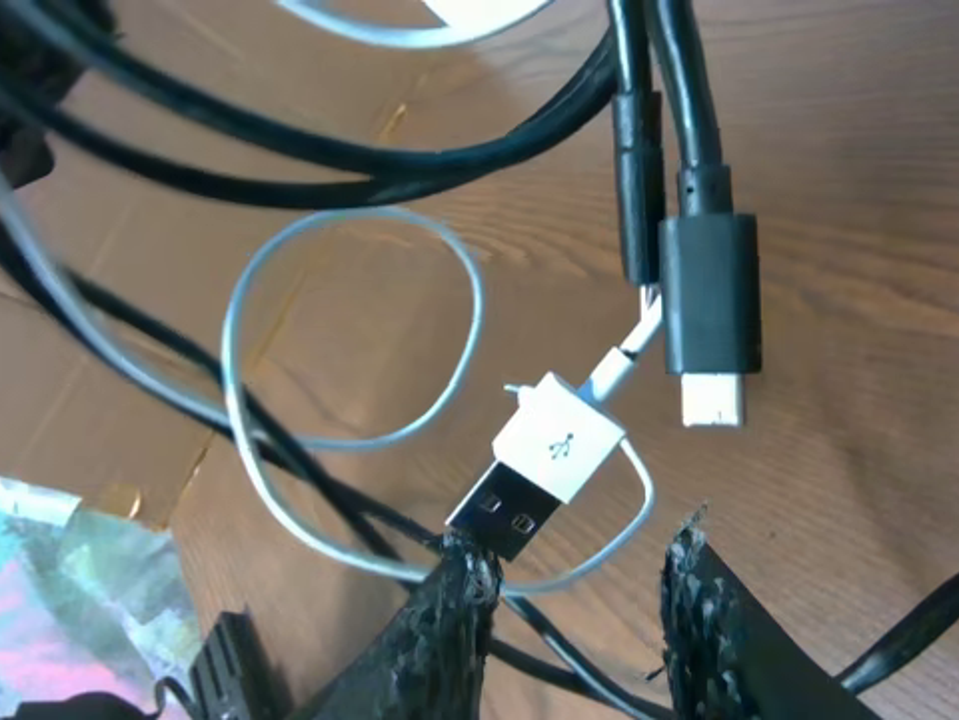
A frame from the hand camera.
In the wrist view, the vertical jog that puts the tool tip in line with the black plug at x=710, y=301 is four centimetres up.
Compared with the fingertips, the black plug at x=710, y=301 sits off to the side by two centimetres right.
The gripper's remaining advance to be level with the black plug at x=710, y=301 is three centimetres.
